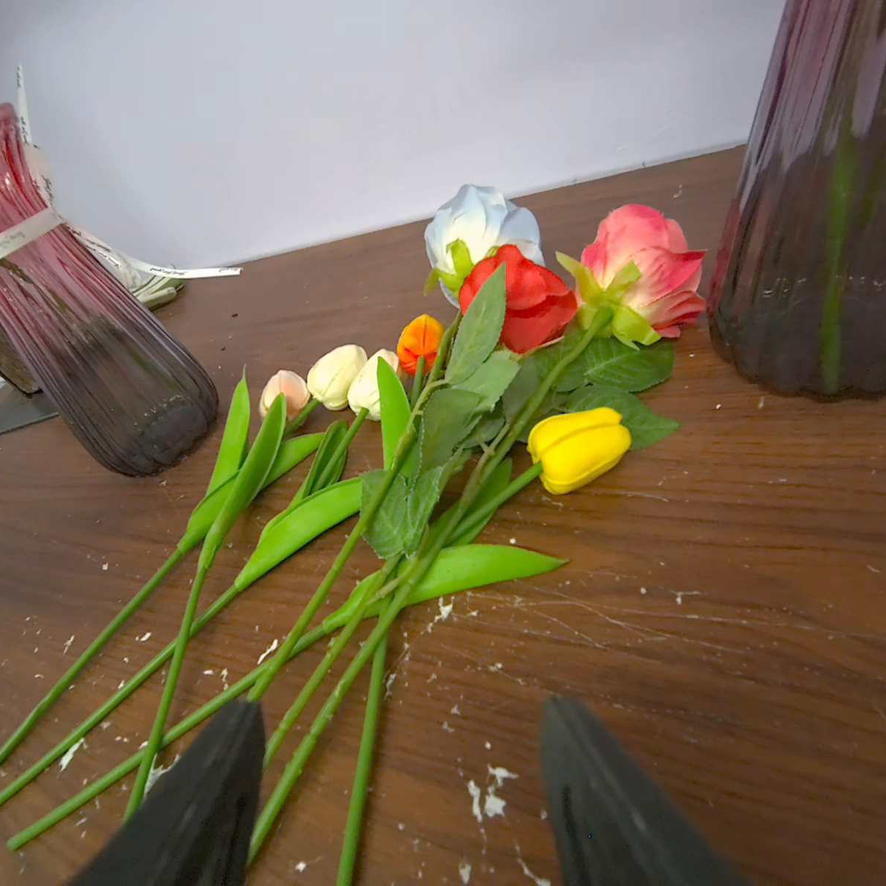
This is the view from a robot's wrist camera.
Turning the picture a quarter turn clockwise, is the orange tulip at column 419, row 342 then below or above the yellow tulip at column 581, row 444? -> above
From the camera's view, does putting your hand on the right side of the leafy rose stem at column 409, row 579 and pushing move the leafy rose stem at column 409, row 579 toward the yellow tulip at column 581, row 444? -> no
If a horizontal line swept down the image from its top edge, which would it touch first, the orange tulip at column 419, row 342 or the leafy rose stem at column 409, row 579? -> the orange tulip
